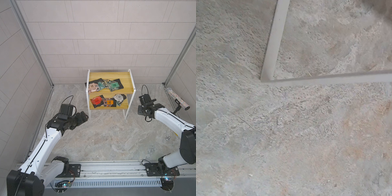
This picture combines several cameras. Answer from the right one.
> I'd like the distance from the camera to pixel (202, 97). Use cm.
21 centimeters
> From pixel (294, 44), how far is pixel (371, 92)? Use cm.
12 centimeters
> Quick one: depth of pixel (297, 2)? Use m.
0.25 meters
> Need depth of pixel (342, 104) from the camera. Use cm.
28 centimeters
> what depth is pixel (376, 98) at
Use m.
0.31 meters
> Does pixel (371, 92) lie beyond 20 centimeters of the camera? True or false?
true
